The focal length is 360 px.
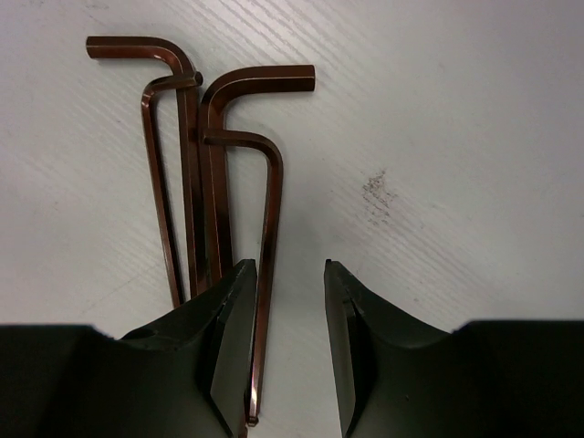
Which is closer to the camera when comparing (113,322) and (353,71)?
(353,71)

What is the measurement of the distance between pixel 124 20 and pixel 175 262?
9.8cm

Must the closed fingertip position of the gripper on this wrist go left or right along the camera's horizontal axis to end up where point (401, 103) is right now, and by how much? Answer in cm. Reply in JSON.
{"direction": "right", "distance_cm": 4.6}

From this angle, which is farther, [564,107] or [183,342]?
[564,107]

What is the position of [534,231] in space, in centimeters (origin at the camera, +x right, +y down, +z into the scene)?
(11.1, 0.6, 16.1)

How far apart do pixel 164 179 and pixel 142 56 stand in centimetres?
4.8

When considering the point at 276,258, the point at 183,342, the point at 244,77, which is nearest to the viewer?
the point at 183,342

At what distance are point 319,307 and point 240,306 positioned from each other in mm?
64

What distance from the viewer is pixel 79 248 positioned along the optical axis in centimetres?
15.6

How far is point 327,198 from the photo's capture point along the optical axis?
0.154m

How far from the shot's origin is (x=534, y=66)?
0.144 m

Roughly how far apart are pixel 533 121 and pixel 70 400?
17.9cm

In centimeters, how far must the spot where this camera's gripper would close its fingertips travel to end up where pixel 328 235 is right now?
2.3

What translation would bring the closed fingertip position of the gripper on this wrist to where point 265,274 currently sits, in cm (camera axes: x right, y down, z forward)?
(-1.1, 0.4, 1.1)

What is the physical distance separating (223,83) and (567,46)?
13.8 centimetres

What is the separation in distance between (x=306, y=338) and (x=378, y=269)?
4.7 centimetres

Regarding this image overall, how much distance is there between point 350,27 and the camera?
138 millimetres

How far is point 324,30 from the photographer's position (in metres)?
0.138

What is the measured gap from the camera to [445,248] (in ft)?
0.530

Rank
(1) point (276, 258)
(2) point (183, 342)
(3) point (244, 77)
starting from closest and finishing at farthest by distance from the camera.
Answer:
1. (2) point (183, 342)
2. (3) point (244, 77)
3. (1) point (276, 258)

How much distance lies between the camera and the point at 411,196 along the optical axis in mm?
155

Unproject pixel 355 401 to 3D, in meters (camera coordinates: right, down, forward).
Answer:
(0.015, 0.040, 0.078)

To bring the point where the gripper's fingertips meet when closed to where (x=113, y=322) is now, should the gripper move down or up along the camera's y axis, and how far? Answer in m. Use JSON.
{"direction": "down", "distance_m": 0.028}

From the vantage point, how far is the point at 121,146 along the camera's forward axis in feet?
0.478

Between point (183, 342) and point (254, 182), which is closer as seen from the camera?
point (183, 342)

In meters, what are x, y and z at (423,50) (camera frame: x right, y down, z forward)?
(0.053, -0.066, 0.141)

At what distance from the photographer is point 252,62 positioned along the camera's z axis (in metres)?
0.140
